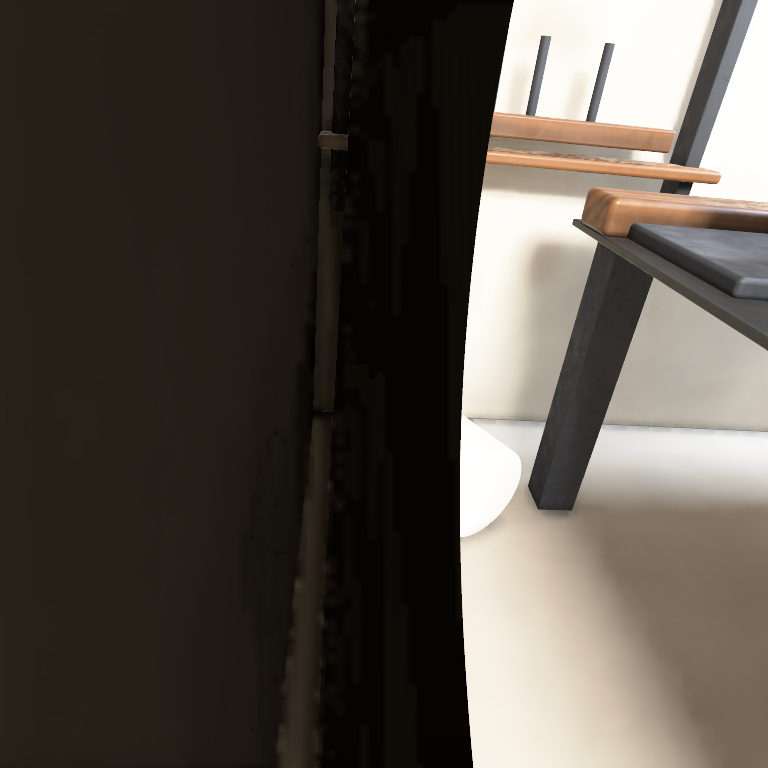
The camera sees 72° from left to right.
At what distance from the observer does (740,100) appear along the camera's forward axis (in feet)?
4.622

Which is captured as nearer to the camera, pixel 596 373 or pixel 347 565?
pixel 347 565

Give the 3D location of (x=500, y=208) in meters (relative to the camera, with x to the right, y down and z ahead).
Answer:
(0.332, -0.500, 1.512)

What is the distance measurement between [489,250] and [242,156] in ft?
4.330

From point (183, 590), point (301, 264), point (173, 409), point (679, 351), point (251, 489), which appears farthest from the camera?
point (679, 351)

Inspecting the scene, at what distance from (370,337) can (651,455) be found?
193.4 centimetres

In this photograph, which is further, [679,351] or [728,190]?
[679,351]

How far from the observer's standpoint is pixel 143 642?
19.7cm

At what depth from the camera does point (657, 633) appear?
1168 millimetres

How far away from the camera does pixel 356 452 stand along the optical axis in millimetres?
98

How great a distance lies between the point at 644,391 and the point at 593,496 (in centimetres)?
51.2

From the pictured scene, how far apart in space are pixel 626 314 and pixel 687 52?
0.732 meters

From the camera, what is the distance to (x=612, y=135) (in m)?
1.257

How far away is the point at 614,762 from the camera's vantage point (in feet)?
3.049

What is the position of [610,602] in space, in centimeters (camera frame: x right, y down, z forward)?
(52.4, 50.6, 123.0)

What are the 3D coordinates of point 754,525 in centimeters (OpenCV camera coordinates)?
(105.4, 40.2, 151.1)

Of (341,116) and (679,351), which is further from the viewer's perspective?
(679,351)

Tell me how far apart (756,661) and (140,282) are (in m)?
1.435

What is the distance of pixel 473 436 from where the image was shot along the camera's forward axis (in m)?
1.314

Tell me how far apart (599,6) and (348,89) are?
65.0 cm

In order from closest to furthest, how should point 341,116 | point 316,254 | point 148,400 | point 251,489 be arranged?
1. point 148,400
2. point 251,489
3. point 341,116
4. point 316,254

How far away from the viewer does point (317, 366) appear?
172.9 cm

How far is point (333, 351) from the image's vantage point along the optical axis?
1.705 metres
